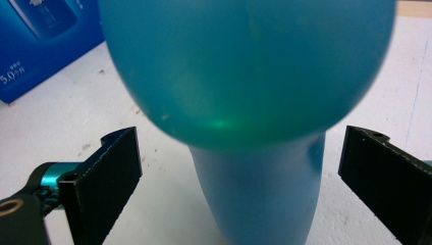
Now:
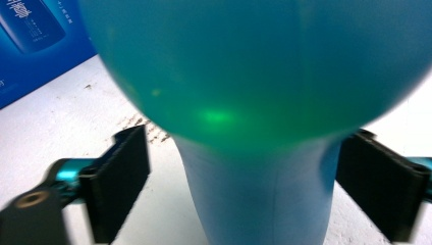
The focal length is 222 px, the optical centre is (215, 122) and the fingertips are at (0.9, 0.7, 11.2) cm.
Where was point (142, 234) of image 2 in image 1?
[157, 209]
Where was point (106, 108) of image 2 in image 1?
[120, 93]
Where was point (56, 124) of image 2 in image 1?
[75, 108]
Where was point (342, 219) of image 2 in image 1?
[341, 200]
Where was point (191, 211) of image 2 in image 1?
[200, 192]
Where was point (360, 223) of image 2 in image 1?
[357, 202]
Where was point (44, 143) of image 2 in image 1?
[65, 127]
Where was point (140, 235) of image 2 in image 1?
[155, 209]
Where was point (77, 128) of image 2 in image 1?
[94, 112]
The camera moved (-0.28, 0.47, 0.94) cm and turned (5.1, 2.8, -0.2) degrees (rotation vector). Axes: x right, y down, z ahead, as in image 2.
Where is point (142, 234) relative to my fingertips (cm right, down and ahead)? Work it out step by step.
In image 1: (157, 209)
Lens distortion: small
Corrected for the turn = (157, 209) rotated by (-5.1, -2.8, 0.2) degrees = (142, 234)
Disparity in x = 142 − 142 = 0 px, too small to triangulate
Depth by eye ≈ 15.8 cm
Right of the camera = (x − centre x) × depth ÷ focal length = (142 − 215) × 15.8 ÷ 222 = -5.2 cm
Down from the camera = (y − centre y) × depth ÷ focal length = (234 − 122) × 15.8 ÷ 222 = 8.0 cm
Offset = (right, down, depth) − fingertips = (-5.2, 8.0, 15.8) − (0.9, 0.7, 11.2) = (-6.1, 7.3, 4.6) cm
Between the fingers? no
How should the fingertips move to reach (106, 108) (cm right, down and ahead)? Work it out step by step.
In image 1: (120, 93)
Lens distortion: small
Corrected for the turn = (120, 93) rotated by (-5.1, -2.8, 0.2) degrees = (108, 112)
Disparity in y = 112 − 108 = 4 px, too small to triangulate
Depth by eye ≈ 27.4 cm
Right of the camera = (x − centre x) × depth ÷ focal length = (106 − 215) × 27.4 ÷ 222 = -13.5 cm
Down from the camera = (y − centre y) × depth ÷ focal length = (108 − 122) × 27.4 ÷ 222 = -1.7 cm
Offset = (right, down, depth) − fingertips = (-13.5, -1.7, 27.4) − (0.9, 0.7, 11.2) = (-14.4, -2.4, 16.2) cm
Between the fingers? no
